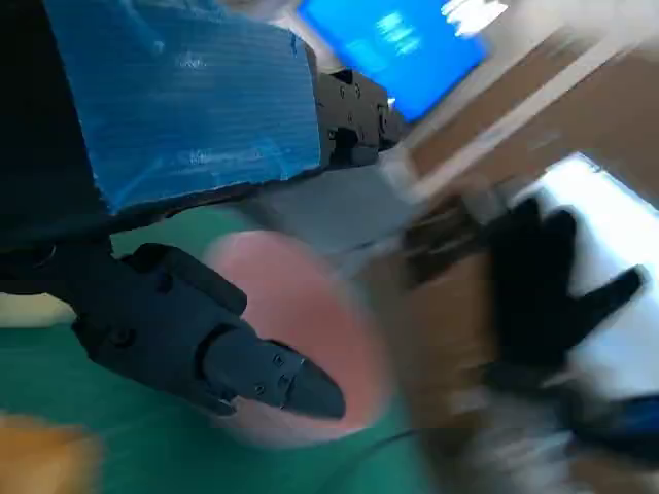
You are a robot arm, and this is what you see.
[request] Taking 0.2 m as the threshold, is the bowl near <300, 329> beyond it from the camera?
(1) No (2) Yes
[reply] 2
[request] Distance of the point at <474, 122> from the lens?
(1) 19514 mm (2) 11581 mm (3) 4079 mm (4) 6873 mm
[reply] 3
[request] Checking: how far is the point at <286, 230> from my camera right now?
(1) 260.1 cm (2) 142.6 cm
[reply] 2
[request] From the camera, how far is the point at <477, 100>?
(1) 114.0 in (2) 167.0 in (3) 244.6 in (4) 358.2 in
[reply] 2
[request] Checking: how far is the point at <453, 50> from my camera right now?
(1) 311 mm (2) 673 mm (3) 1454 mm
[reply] 3
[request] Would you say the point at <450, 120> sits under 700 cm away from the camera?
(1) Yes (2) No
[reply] 1
